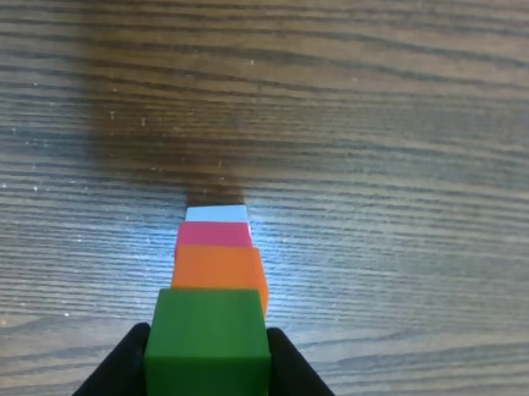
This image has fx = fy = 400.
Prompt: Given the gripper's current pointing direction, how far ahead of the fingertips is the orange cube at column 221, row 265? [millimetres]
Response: 20 millimetres.

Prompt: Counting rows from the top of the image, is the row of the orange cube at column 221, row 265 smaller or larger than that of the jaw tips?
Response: Smaller.

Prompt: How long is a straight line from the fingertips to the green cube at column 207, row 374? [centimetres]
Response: 2.2 centimetres.

